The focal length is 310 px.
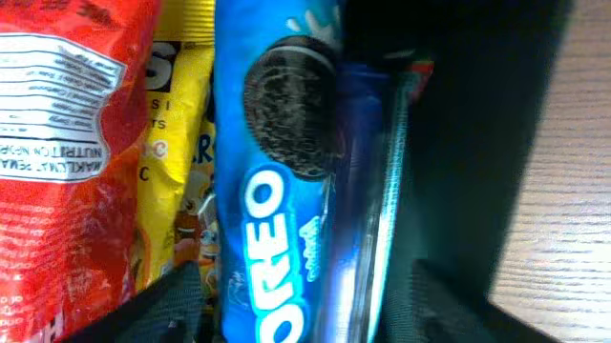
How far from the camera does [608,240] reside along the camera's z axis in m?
0.154

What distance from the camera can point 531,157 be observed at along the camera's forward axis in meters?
0.142

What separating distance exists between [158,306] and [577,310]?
213 mm

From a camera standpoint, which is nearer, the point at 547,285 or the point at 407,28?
the point at 407,28

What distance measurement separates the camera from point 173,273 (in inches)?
3.14

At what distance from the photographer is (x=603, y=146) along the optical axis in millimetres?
140

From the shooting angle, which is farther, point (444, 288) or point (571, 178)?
point (571, 178)

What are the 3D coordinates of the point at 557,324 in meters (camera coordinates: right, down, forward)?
(0.142, 0.086, 0.171)

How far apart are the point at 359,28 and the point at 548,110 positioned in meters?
0.092

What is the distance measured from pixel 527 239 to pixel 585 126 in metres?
0.059

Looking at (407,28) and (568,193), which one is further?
(568,193)

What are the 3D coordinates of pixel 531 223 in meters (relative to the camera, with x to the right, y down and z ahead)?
(0.114, 0.027, 0.153)

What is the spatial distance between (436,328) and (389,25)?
11.0 centimetres

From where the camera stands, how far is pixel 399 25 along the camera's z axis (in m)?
0.126

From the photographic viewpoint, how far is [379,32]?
0.409 ft

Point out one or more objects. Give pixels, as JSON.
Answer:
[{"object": "red packet", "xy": [67, 162]}, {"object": "container", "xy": [468, 143]}, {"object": "yellow packet", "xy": [177, 171]}, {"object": "blue Oreo packet", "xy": [278, 191]}]

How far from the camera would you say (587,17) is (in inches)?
4.87

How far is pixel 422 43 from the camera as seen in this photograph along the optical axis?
0.128m
